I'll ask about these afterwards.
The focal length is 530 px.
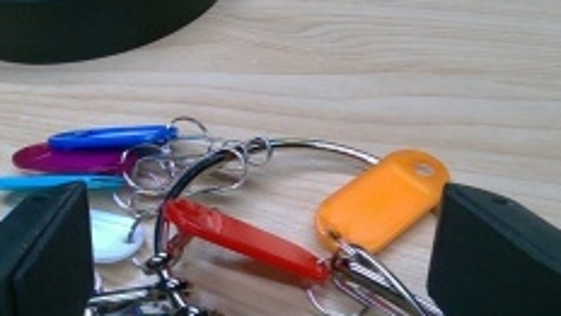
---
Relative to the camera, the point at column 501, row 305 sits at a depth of 3.2 inches.
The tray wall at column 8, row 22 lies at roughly 8.4 inches from the camera.
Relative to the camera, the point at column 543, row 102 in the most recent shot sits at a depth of 8.0 inches.
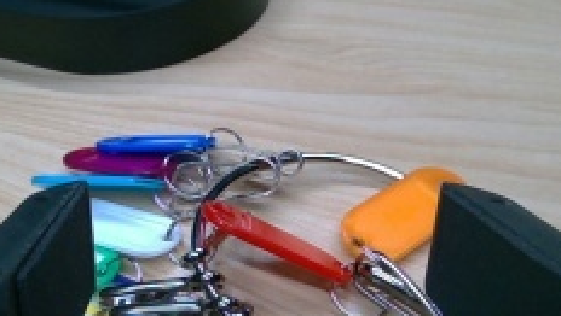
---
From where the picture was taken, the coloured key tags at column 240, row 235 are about 5.5 inches away.
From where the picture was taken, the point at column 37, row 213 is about 3.3 inches away.
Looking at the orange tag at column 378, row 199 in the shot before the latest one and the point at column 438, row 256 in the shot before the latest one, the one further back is the orange tag at column 378, row 199 in the shot before the latest one.
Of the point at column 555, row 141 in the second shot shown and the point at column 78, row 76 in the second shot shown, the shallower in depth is the point at column 555, row 141 in the second shot shown.
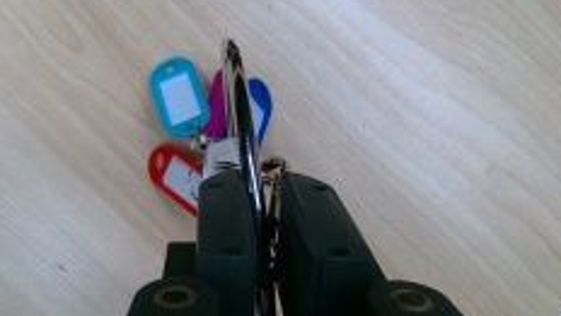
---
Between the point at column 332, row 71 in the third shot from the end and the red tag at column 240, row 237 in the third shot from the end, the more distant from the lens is the point at column 332, row 71 in the third shot from the end.
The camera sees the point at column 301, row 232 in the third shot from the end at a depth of 6.3 inches.
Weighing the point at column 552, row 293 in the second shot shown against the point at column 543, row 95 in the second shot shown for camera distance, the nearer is the point at column 552, row 293 in the second shot shown.
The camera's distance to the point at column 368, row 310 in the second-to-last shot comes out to 5.9 inches.
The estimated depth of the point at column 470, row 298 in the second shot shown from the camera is 3.5 inches.
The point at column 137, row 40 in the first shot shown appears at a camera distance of 9.2 inches.
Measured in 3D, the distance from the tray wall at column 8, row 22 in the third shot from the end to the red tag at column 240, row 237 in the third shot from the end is 6.0 inches.
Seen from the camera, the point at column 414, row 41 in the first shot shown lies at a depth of 9.2 inches.
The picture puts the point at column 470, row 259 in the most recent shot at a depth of 11.3 inches.
